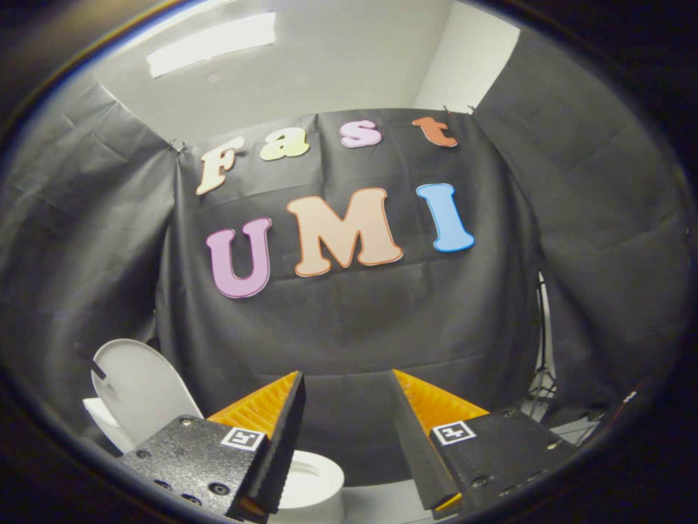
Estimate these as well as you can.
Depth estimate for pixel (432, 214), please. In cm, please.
approximately 76.2cm
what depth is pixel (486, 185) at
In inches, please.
approximately 30.0in
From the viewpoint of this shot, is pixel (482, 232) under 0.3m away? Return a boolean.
false
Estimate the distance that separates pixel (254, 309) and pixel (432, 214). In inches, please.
approximately 27.6in
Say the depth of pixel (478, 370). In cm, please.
approximately 56.2cm
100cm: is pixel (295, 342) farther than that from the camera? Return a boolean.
false
